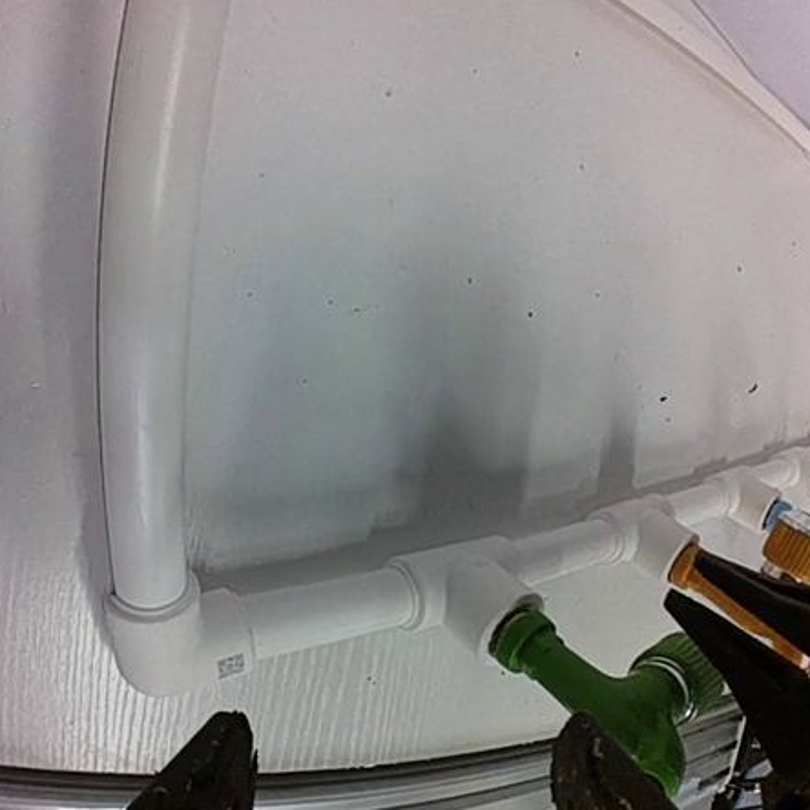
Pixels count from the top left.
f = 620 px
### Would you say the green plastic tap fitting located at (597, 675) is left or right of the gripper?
right

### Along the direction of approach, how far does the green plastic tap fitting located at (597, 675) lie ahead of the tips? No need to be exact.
9 centimeters

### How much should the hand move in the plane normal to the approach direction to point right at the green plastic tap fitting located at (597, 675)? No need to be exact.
right 7 centimeters / down 9 centimeters

